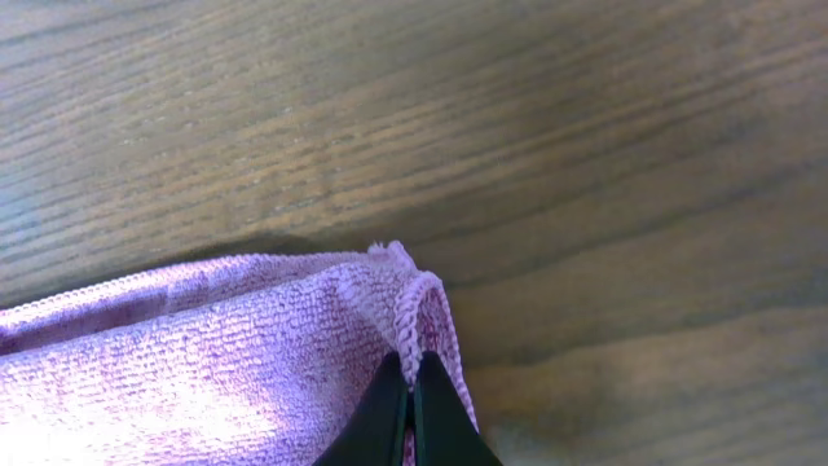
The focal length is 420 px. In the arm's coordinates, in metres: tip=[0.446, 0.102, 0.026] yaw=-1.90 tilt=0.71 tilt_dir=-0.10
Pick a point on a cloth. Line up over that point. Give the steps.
Cloth: at (221, 350)
Spot straight below the gripper: (409, 385)
Gap right in the image ≈ -0.059 m
Gap up in the image ≈ 0.006 m
Image right, in the arm's axes = (cos(yaw), sin(yaw)) = (cos(-1.90), sin(-1.90)) = (-0.323, -0.946)
Image up, in the arm's axes = (-sin(yaw), cos(yaw)) = (0.946, -0.323)
Move = gap right × image right + gap up × image up = -0.059 × (-0.323, -0.946) + 0.006 × (0.946, -0.323) = (0.025, 0.054) m
Target = tip + move = (0.446, 0.102) + (0.025, 0.054) = (0.471, 0.156) m
Length of the move = √(0.025² + 0.054²) = 0.060 m
Lined up already (within 0.02 m)? 0.060 ≥ 0.02, so no
